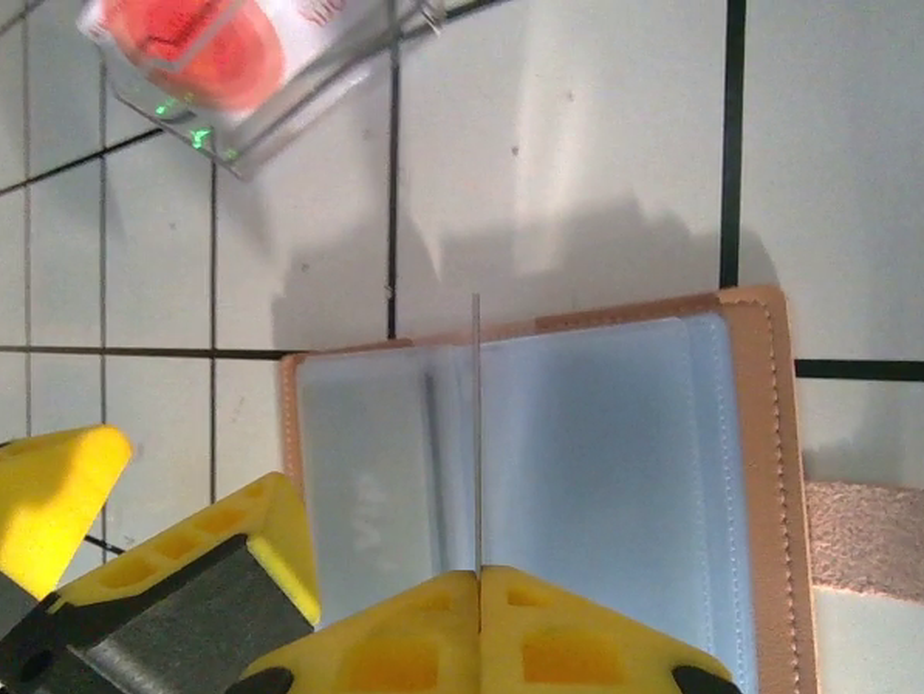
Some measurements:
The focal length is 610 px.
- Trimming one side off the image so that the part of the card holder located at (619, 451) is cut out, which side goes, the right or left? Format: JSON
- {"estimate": "right"}
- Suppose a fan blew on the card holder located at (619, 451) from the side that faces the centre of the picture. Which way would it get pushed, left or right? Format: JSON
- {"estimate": "right"}
